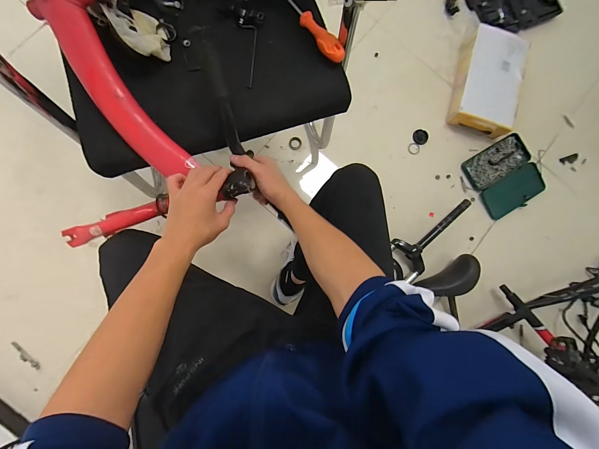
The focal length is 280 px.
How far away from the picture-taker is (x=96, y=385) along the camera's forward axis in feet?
0.83

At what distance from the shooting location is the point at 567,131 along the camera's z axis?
3.324ft

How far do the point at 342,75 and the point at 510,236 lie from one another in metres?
1.24

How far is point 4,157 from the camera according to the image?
0.84 m

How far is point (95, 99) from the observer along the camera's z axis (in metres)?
0.45

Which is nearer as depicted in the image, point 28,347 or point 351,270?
point 351,270

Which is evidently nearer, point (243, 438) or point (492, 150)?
point (243, 438)

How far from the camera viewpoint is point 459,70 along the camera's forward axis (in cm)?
101.2

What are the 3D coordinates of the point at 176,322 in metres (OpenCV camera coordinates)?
(-0.196, 0.157, 0.451)

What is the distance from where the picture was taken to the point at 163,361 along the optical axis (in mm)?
414

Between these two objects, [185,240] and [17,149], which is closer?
[185,240]

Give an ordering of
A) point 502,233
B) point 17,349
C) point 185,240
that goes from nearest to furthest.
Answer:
point 185,240, point 17,349, point 502,233

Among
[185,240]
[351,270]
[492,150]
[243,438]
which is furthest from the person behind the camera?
[492,150]

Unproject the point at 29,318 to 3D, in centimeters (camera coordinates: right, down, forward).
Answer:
(-82.4, 28.9, 86.3)

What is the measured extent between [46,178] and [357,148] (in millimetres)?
1018

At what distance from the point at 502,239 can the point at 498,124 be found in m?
0.64

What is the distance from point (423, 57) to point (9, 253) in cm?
154.5

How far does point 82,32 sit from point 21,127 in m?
0.66

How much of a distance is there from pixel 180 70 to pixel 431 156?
848 mm

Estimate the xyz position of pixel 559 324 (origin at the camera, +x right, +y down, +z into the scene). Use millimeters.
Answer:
(893, 344, 970)

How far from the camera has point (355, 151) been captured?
3.424 feet

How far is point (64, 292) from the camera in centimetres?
91.0

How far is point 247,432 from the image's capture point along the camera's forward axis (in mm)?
280
